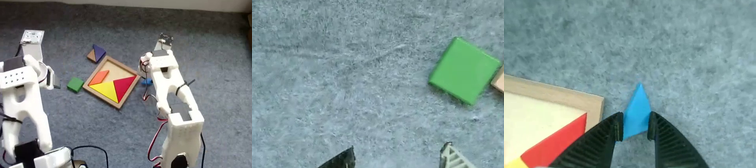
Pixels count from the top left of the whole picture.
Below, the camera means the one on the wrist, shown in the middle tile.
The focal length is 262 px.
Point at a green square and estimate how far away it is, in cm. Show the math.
Pixel: (464, 71)
Edges: (450, 93), (479, 48)
Span in pixels = √((479 - 450)² + (93 - 48)²) = 54 px
True span ≈ 3.5 cm
Distance = focal length · true span / span in pixels = 262 · 3.5 / 54 = 17.0 cm
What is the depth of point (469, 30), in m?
0.18
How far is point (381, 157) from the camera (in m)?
0.21
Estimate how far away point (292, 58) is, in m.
0.20
